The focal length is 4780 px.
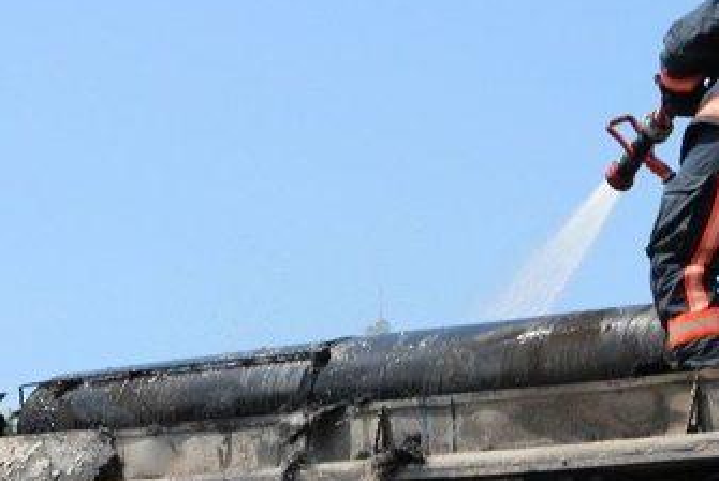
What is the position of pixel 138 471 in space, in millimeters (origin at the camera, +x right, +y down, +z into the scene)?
(-710, 741, 15391)

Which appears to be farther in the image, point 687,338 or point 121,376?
point 121,376

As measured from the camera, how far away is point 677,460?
12966 millimetres

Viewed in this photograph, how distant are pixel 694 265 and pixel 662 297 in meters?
0.14

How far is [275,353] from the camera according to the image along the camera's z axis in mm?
16282

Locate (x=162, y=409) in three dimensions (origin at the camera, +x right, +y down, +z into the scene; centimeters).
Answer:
(-68, 58, 1657)

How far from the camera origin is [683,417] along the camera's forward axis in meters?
13.4

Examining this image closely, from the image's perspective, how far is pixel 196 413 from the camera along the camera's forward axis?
16396 mm

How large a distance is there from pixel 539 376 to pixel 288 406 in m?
1.32

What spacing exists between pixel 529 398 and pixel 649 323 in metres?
0.84

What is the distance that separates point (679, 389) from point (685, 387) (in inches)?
1.7

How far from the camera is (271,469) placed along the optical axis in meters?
14.7

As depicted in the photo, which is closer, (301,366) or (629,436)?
(629,436)

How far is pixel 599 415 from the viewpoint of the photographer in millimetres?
13715

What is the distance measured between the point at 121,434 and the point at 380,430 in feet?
4.52

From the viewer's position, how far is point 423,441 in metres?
14.3

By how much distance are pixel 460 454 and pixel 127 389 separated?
2.97 m

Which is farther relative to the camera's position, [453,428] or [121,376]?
[121,376]

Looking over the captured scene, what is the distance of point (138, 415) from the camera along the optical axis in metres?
16.6

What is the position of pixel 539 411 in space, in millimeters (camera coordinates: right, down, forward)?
(526, 497, 13942)

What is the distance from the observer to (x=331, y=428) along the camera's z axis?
14.8 metres
